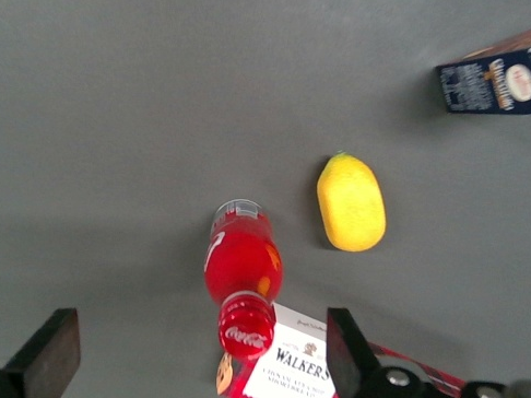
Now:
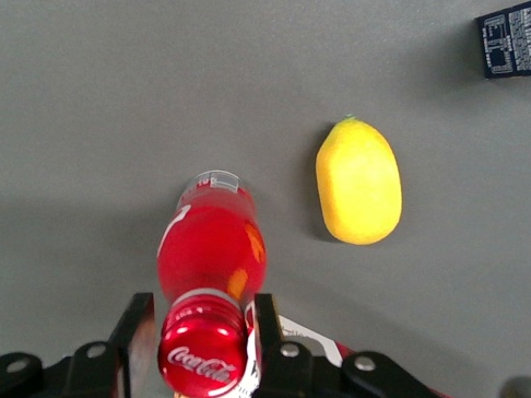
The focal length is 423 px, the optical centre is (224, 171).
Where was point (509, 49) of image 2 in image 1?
[460, 93]
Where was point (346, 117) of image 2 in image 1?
[338, 153]
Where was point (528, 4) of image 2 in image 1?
[468, 62]
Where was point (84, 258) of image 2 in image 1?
[137, 275]
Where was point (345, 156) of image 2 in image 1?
[338, 184]
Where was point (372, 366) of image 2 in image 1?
on the gripper
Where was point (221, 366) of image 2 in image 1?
[258, 337]
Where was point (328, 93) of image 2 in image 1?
[322, 133]
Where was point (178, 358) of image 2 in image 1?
[231, 333]
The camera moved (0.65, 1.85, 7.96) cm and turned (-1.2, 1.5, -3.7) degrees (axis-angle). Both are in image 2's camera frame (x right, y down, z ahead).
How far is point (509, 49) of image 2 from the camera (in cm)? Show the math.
Match in image 1: (460, 93)
Lens distortion: small
Without the rotation = (460, 93) rotated by (1.2, -1.5, 3.7) degrees = (451, 100)
Shift in x = 451 - 509 = -58 px
Pixels from centre = 451 - 224 = 227 px
Depth = (focal length × move right - pixels from centre × move ahead) / shift = (423 × 0.65 - 227 × 7.96) / (-58) = (274.95 - 1806.92) / (-58) = -1531.97 / (-58) = 26.4 cm
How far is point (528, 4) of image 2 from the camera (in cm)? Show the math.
Match in image 1: (468, 62)
Lens distortion: small
Without the rotation = (468, 62) rotated by (1.2, -1.5, 3.7) degrees = (461, 70)
Shift in x = 461 - 528 = -67 px
Pixels from centre = 461 - 224 = 237 px
Depth = (focal length × move right - pixels from centre × move ahead) / shift = (423 × 0.65 - 237 × 7.96) / (-67) = (274.95 - 1886.52) / (-67) = -1611.57 / (-67) = 24.1 cm
